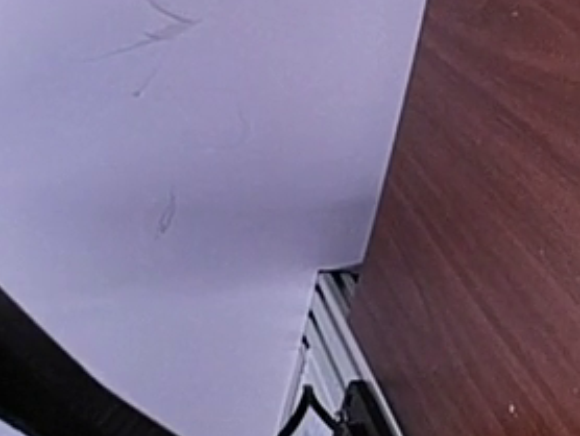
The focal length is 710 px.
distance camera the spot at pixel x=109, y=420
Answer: around 94 mm
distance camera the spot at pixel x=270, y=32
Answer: around 487 mm
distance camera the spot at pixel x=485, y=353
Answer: around 370 mm
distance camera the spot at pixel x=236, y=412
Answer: around 694 mm
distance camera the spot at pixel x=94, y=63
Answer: around 473 mm
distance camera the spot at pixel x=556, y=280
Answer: around 316 mm
